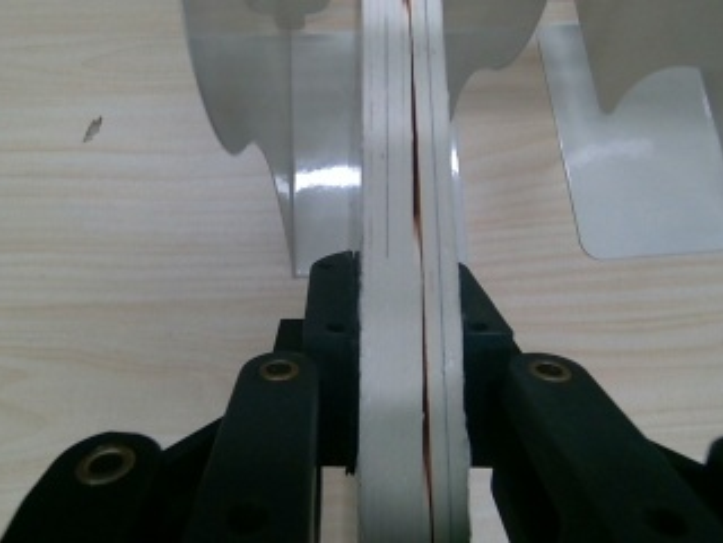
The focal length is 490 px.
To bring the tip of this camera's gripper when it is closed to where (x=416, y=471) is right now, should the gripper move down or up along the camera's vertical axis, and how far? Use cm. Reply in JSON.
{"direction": "down", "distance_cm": 1.9}

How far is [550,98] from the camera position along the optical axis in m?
0.26

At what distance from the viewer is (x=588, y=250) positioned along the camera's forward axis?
245mm

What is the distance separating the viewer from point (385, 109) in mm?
85

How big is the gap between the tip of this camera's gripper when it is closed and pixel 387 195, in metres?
0.04

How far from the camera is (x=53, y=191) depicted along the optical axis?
23.7 centimetres

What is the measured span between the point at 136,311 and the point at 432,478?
198mm

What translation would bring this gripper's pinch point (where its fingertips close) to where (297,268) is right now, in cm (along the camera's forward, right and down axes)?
(12.0, -3.6, -0.9)

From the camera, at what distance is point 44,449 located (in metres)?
0.21

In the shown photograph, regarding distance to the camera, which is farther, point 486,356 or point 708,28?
point 708,28

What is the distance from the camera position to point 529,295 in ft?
0.78

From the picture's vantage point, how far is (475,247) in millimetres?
243

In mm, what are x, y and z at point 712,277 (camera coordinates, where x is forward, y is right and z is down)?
(246, 173, 3)

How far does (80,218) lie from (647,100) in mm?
299

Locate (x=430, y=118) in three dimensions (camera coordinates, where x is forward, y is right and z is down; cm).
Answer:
(8.5, 1.2, -2.6)

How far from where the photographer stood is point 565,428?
0.200 ft

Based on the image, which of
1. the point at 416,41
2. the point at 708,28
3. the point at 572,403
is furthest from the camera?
the point at 708,28

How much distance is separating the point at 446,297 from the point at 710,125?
0.873ft

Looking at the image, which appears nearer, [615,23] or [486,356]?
[486,356]

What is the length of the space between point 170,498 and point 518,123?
0.813ft

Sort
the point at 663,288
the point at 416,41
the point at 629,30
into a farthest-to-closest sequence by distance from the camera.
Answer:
the point at 663,288 → the point at 629,30 → the point at 416,41

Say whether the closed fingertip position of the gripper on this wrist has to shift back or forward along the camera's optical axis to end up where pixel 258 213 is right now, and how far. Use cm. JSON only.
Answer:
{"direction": "forward", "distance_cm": 12.6}

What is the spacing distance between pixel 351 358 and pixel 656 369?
0.21 metres

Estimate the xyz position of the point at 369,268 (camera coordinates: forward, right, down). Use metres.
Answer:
(0.077, 0.001, -0.001)

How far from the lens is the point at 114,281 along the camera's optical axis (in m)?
0.23

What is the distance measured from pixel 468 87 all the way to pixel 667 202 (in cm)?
11.7
